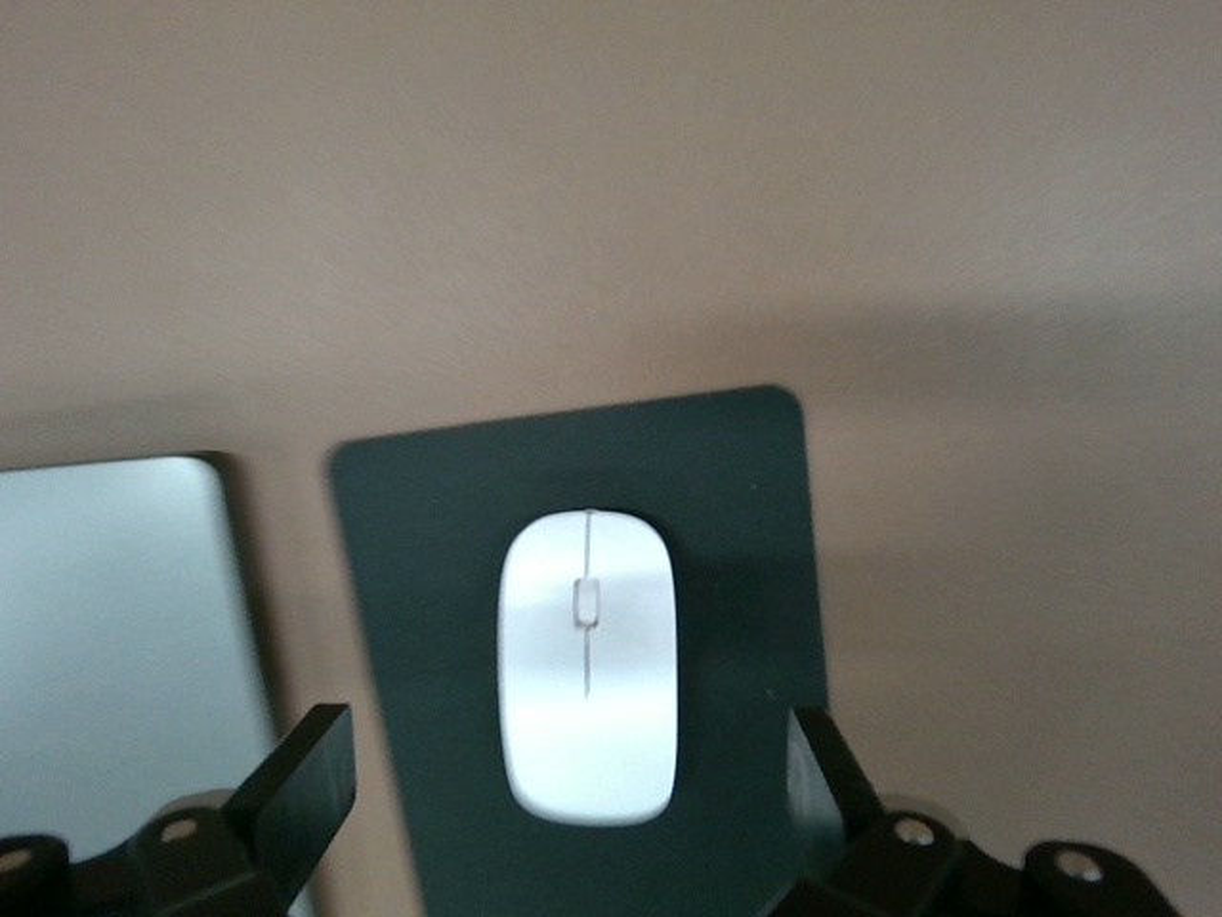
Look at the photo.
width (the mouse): 6 cm
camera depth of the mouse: 24 cm
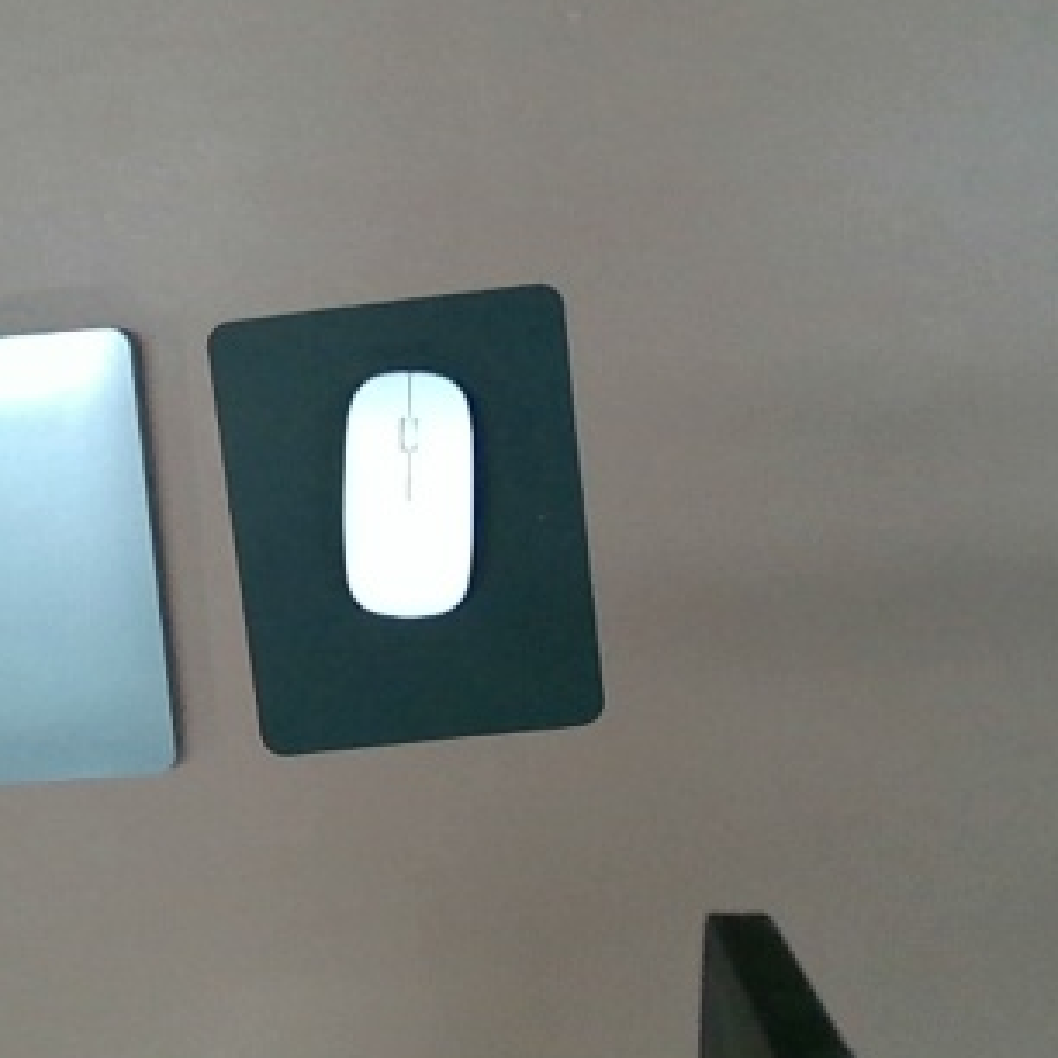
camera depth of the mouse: 61 cm
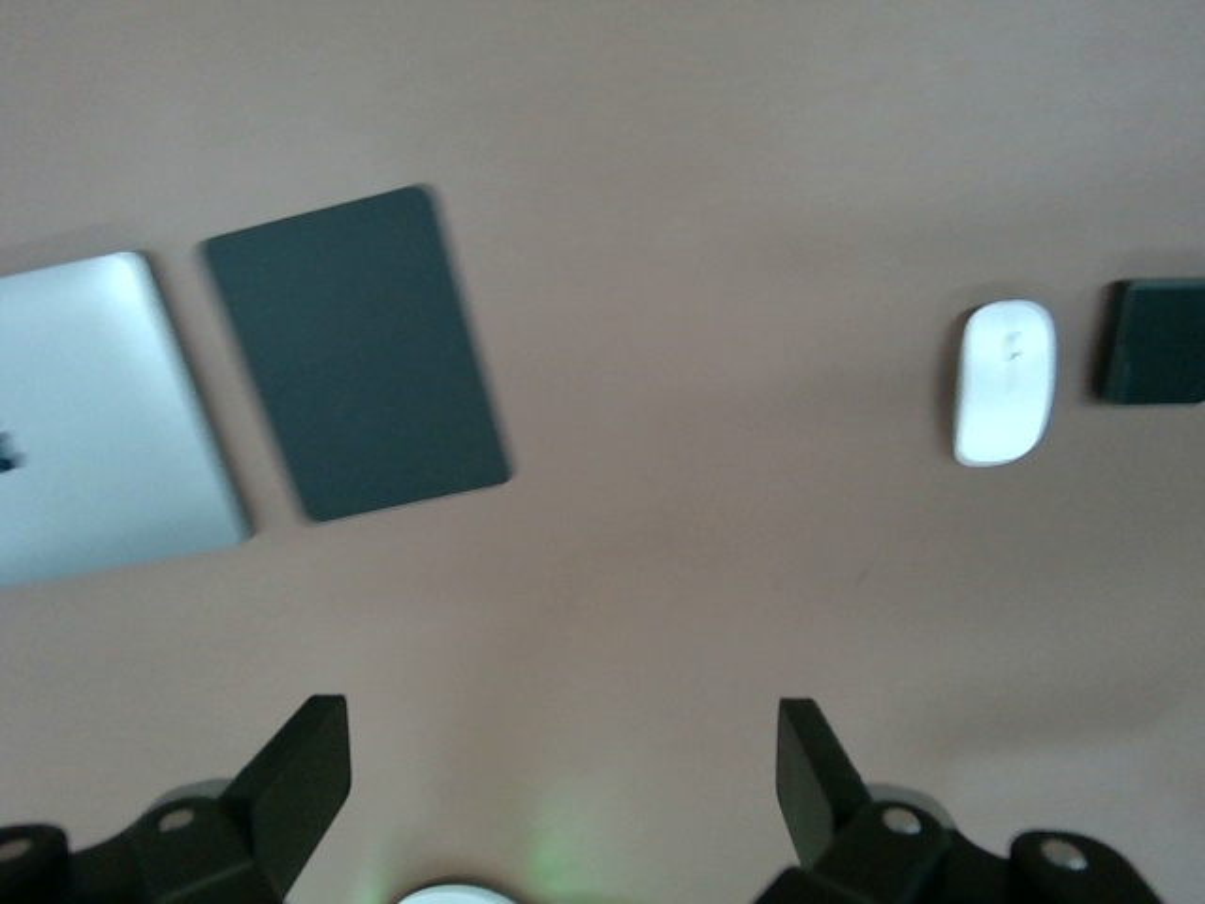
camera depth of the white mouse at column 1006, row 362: 48 cm
